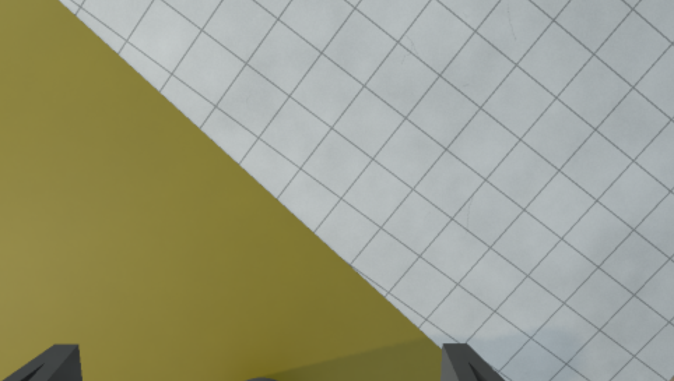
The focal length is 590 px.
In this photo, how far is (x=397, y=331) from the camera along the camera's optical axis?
0.340 meters

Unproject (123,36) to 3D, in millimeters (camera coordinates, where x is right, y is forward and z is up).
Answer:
(-108, 294, 78)

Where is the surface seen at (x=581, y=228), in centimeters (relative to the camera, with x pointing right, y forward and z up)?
(13.2, 32.5, -2.0)

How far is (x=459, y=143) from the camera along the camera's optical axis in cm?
31.2

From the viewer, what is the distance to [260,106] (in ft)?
0.999

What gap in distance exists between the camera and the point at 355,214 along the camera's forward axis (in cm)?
32.1

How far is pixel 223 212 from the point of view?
31.9cm

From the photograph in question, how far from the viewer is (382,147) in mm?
311

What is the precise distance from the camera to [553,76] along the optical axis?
30.3 cm

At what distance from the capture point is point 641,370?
349 mm

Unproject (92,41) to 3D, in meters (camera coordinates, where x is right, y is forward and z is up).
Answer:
(-0.123, 0.294, 0.076)

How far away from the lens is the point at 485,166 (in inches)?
12.42
